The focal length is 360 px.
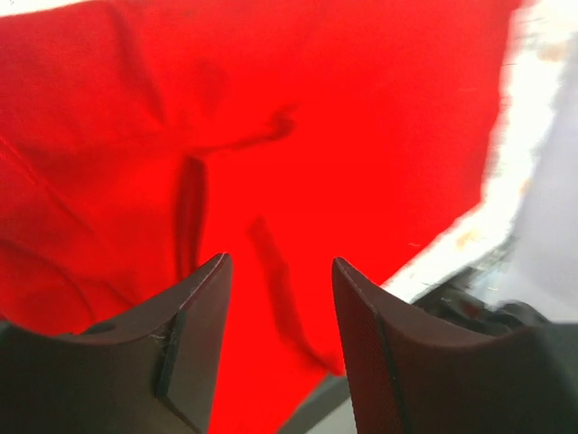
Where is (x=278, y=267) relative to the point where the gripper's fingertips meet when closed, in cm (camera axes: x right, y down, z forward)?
(-0.1, 2.0, 13.6)

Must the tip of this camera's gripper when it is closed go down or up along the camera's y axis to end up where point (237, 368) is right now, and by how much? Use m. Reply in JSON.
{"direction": "down", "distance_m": 0.109}

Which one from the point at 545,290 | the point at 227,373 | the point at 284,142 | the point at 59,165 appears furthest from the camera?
the point at 545,290

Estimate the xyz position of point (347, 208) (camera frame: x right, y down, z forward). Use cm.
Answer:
(5.9, -1.1, 32.2)

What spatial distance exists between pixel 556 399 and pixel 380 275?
0.403m

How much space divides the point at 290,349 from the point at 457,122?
30.6 centimetres

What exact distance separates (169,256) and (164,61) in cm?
11.0

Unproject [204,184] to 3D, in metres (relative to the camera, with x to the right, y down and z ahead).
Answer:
(-0.046, -0.021, 0.209)

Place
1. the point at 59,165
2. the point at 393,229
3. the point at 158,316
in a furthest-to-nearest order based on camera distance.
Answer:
the point at 393,229
the point at 59,165
the point at 158,316

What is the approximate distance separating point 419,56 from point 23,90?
292 millimetres

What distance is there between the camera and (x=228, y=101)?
0.666ft

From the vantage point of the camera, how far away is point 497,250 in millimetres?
712

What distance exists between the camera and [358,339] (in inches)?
3.69

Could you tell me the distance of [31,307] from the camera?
17.7 centimetres

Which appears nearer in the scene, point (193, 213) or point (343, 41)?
point (193, 213)

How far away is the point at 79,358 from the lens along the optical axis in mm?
44

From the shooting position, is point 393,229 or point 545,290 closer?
point 393,229

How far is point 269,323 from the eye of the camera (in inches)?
12.09

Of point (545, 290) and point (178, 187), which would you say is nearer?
point (178, 187)

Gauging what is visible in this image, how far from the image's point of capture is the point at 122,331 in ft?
0.230

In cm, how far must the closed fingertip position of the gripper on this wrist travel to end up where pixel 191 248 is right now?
9.3

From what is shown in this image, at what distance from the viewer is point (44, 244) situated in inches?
6.65

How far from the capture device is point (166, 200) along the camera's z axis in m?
0.200

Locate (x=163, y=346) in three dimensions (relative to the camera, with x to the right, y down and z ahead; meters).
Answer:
(-0.023, 0.024, 0.068)

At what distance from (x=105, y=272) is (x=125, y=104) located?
0.300ft

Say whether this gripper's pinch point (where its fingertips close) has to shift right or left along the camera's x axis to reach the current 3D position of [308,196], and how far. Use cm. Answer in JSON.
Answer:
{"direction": "right", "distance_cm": 2.2}

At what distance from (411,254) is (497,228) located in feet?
1.029
